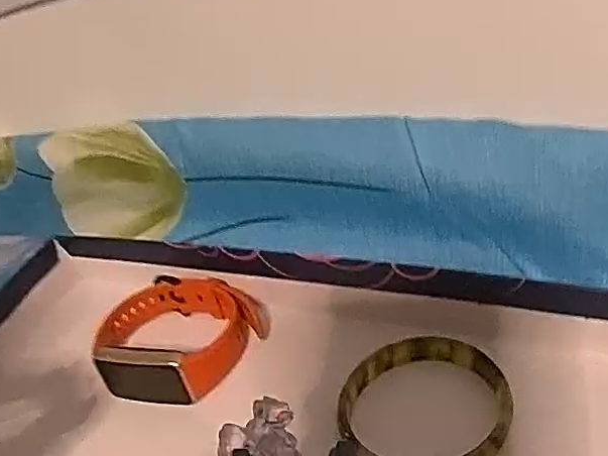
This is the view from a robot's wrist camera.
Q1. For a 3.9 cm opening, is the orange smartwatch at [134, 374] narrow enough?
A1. No

